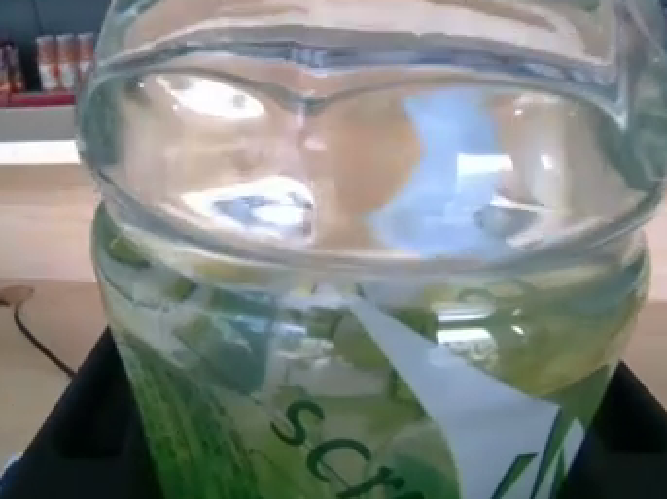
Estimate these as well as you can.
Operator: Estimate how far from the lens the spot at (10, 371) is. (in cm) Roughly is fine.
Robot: Somewhere near 45cm.
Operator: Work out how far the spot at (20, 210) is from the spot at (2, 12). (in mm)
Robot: Best guess: 1720mm.
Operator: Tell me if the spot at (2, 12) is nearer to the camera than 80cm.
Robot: No
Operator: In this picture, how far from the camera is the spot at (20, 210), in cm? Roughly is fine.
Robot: Maybe 56cm.
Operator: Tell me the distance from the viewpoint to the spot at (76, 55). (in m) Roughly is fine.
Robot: Roughly 1.85m.
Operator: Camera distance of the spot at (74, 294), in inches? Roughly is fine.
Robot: It's 22in away.
